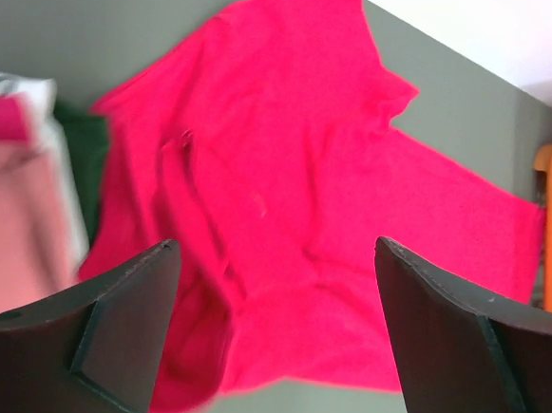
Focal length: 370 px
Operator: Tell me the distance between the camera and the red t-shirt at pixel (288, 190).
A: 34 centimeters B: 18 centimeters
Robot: A: 34 centimeters
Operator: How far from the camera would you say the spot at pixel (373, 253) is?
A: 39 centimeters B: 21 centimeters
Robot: A: 39 centimeters
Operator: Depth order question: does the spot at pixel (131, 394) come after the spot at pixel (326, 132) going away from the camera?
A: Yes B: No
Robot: B: No
